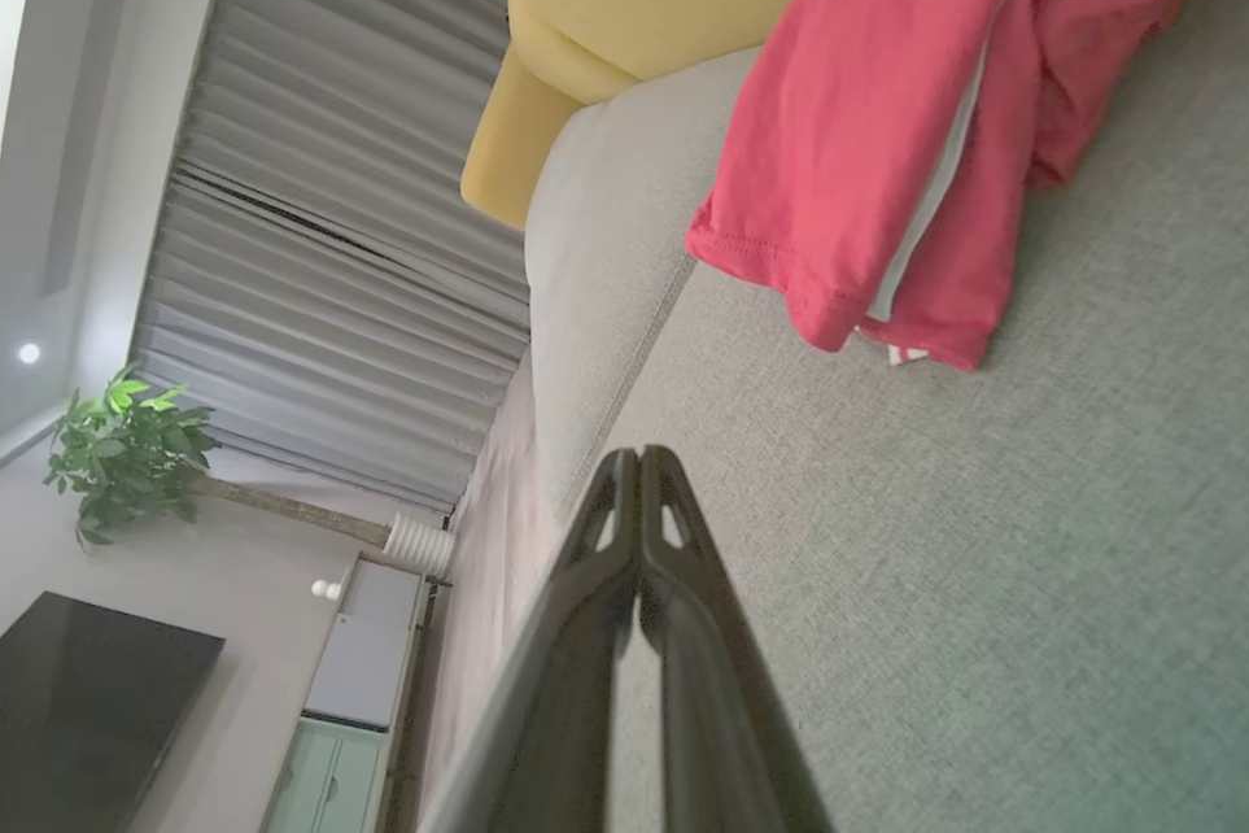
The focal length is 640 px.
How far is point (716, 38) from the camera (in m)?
0.77
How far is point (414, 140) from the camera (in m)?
3.33
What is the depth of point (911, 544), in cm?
17.1
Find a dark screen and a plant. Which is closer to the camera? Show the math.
Dark screen: at (25, 715), depth ≈ 203.7 cm
Plant: at (127, 458), depth ≈ 288.4 cm
Compare the depths: 203.7 < 288.4
Closer: dark screen
